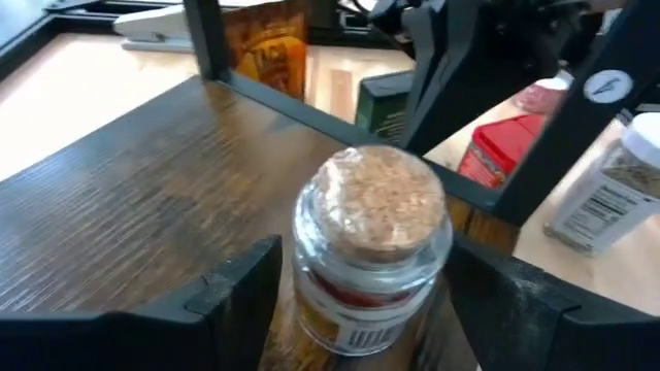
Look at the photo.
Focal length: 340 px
- Which way, up or down in the wrist camera picture, should the jaws move so they point straight at the jar located at (372, 223)?
- up
